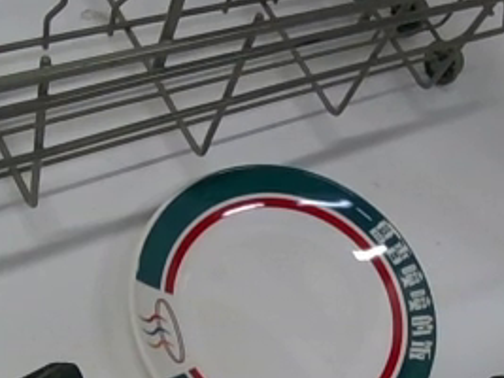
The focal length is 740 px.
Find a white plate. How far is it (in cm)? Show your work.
Location: (285, 312)
Edges: (134, 314), (435, 314)
Apparent span = 435 − 134 = 301 px
Real span ≈ 19.6 cm
Distance = focal length × real span / apparent span = 740 × 19.6 / 301 = 48.2 cm
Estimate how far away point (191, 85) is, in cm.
51.4
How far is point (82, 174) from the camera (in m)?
0.469
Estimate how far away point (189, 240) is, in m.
0.464
